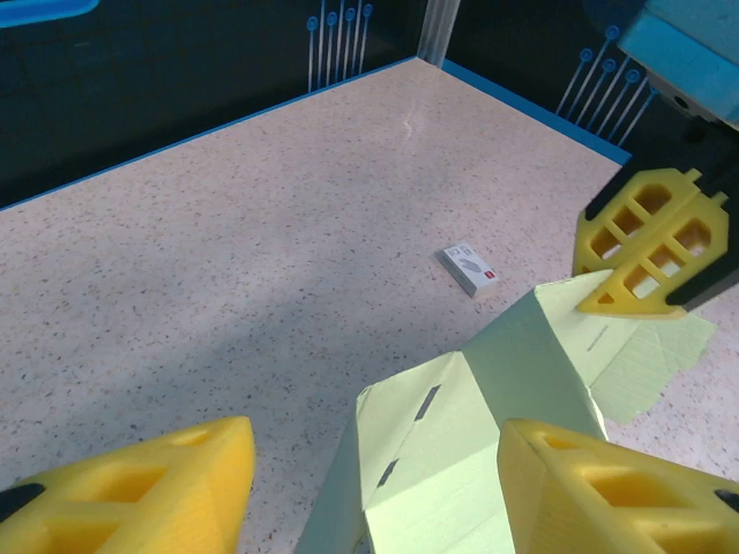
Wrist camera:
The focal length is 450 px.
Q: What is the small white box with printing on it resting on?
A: The speckled surface
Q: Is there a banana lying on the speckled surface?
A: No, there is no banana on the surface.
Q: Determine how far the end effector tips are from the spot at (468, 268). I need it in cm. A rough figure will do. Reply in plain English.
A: 36 cm away.
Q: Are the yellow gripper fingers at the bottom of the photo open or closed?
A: The gripper is open, with its fingers apart.
